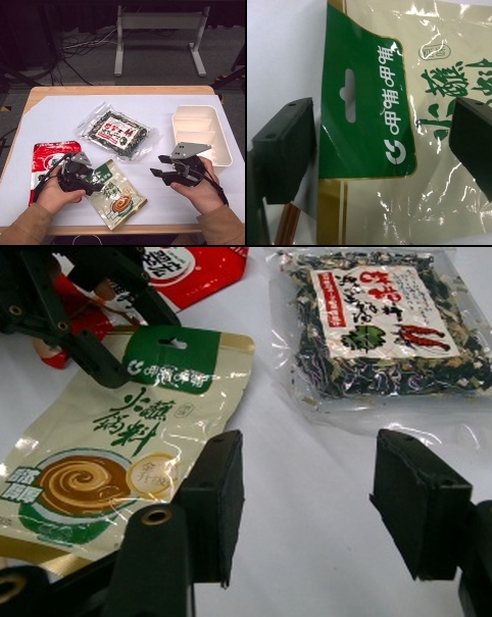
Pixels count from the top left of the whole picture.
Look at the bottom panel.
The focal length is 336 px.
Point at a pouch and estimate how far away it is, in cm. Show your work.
Location: (102, 455)
Opposite edges: (18, 558), (214, 331)
Size in pixels = √((214 - 18)² + (558 - 331)²) = 300 px
True size ≈ 18.0 cm
Depth = focal length · true size / size in pixels = 336 · 18.0 / 300 = 20.2 cm
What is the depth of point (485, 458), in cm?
21.5
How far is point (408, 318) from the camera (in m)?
0.268
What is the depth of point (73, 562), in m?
0.169
